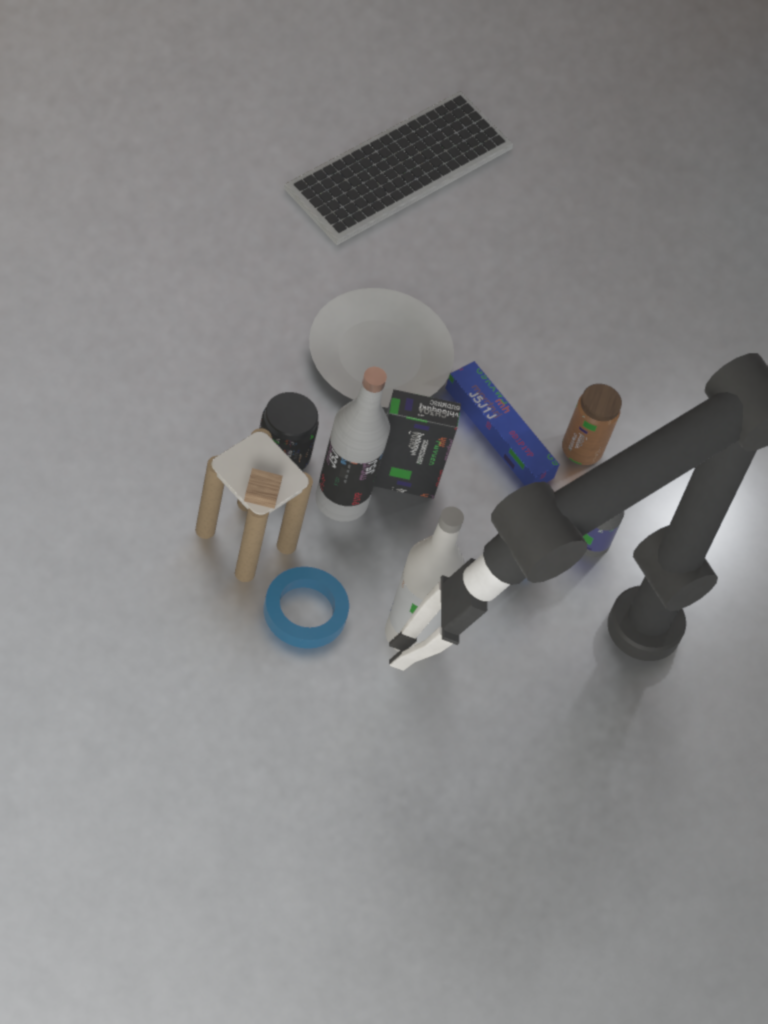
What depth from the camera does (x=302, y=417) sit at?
3.413 metres

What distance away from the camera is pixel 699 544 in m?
3.189

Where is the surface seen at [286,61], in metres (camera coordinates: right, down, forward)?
(-0.154, -0.712, 3.896)

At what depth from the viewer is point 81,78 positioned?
380.9cm

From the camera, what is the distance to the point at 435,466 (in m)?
3.431

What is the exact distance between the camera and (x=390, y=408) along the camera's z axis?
334.7cm

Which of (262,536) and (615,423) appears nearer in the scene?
(262,536)

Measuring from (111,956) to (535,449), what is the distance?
96.7 cm

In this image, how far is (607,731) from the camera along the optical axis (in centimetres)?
334.4

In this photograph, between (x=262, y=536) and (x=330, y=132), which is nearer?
(x=262, y=536)

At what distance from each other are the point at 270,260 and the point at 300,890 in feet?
3.319

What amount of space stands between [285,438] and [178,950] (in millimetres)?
735

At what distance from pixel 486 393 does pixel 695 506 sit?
0.531 m

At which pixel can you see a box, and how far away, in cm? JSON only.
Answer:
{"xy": [501, 425], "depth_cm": 353.9}

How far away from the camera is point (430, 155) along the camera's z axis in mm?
3818

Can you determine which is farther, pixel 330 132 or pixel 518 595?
pixel 330 132

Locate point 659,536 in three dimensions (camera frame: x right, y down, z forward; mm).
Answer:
(366, 33, 3277)

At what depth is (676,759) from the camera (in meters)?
3.338
